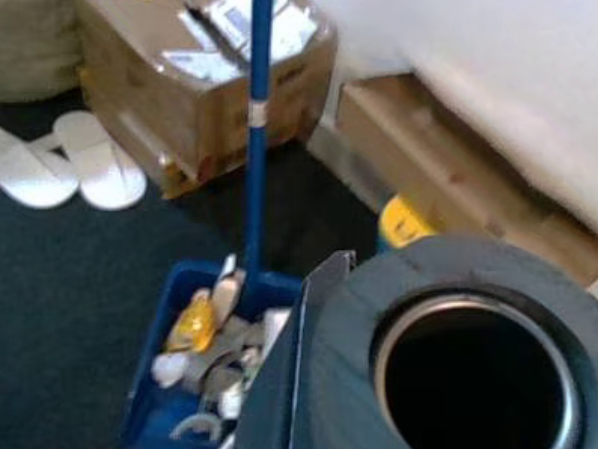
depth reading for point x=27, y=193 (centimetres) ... 111
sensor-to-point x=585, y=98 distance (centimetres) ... 74
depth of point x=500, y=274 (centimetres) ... 7
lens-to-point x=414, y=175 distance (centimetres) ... 82
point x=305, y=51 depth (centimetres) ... 101
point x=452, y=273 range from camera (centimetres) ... 7
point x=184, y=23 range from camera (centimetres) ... 103
